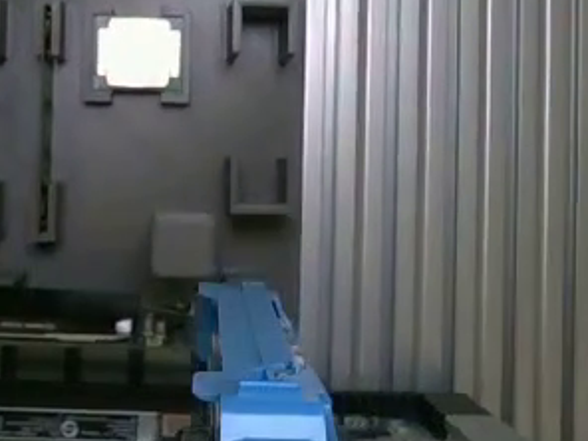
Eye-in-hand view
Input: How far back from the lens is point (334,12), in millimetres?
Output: I'd estimate 497mm.
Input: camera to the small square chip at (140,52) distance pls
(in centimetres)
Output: 45.5cm, roughly.
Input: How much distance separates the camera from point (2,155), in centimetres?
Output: Somewhere near 45.5cm.
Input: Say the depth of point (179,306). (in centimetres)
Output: Roughly 45.2cm from the viewpoint.
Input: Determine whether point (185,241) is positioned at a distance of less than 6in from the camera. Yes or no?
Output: no
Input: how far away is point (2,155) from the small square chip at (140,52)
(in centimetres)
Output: Roughly 10.4cm.
